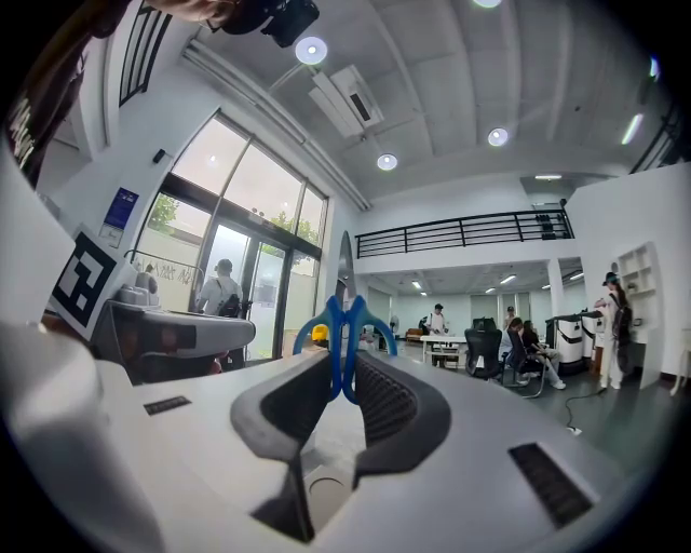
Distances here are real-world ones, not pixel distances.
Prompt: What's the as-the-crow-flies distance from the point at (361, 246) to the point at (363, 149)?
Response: approximately 2.96 m

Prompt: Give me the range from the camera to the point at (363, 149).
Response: approximately 4.07 m

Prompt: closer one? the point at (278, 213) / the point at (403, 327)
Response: the point at (278, 213)

